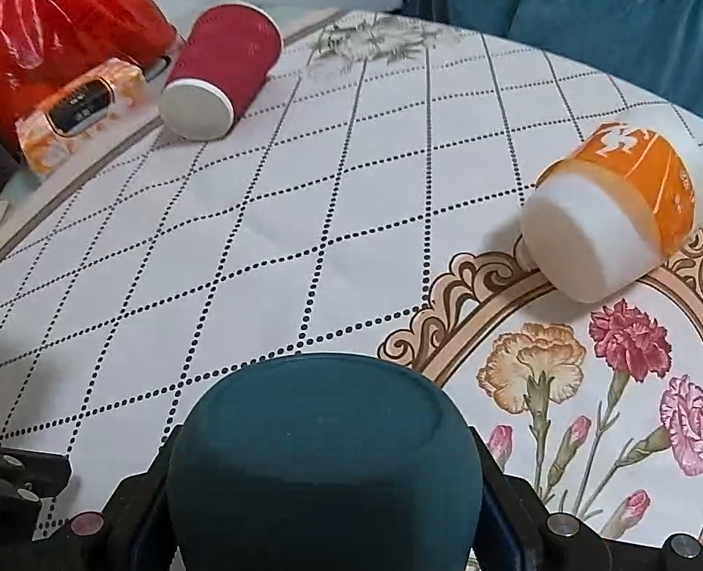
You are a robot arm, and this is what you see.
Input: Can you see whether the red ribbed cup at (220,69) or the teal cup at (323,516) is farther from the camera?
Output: red ribbed cup
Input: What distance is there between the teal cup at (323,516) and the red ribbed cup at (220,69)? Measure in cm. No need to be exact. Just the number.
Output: 28
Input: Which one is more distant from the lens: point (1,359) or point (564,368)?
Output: point (1,359)
